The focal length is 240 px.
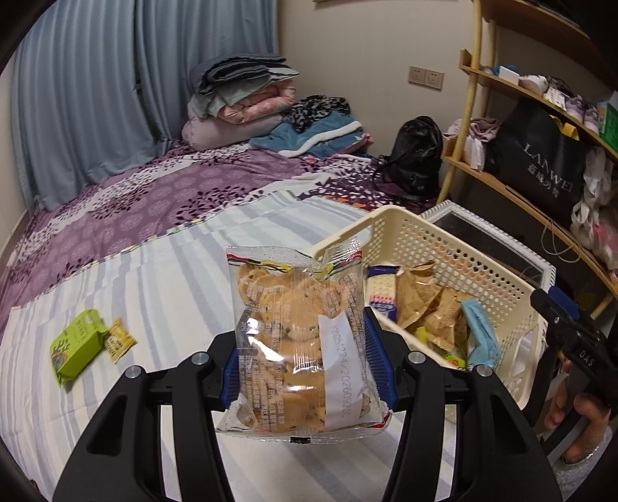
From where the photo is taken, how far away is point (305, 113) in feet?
3.505

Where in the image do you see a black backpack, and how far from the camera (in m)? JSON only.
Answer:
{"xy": [417, 154], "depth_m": 0.737}

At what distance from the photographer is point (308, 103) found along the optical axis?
108.9 cm

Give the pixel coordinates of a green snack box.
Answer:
[75, 341]

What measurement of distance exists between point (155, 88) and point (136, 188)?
0.635 meters

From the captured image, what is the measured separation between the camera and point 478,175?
0.528m

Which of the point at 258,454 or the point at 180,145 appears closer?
the point at 258,454

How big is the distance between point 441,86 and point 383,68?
0.314m

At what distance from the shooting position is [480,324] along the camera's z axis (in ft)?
0.693

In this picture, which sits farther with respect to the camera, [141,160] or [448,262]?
[141,160]

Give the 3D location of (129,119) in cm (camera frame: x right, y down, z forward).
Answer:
(-98.3, -74.5, 88.3)

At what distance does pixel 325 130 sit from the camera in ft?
3.545

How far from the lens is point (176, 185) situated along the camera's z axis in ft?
2.779

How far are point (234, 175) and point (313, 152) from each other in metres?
0.393

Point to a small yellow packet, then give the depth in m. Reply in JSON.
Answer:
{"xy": [119, 340], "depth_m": 0.253}

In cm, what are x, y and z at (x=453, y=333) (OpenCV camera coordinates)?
(18.8, 10.3, 24.9)

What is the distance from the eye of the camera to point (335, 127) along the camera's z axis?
1.093 meters

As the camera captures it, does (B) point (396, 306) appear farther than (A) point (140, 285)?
No

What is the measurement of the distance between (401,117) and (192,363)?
1199mm

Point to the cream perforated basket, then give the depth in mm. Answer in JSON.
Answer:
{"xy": [443, 247], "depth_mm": 308}

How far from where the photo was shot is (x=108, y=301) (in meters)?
0.330
